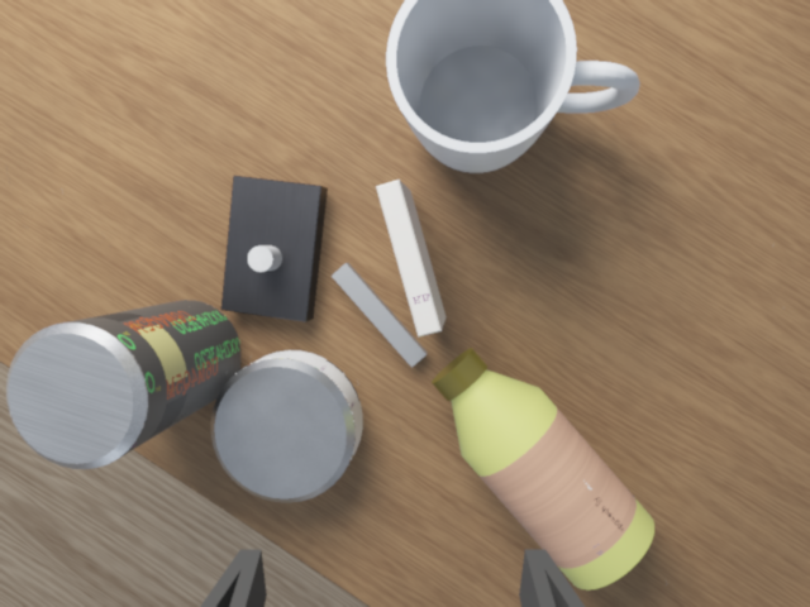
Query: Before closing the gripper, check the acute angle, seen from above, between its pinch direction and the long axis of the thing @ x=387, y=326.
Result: 48°
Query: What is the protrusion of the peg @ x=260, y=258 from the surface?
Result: 0.7 in
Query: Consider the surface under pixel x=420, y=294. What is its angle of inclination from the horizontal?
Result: 0°
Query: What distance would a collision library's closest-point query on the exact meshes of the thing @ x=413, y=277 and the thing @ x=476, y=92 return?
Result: 0.8 in
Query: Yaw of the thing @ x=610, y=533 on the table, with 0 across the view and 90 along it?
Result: 49°
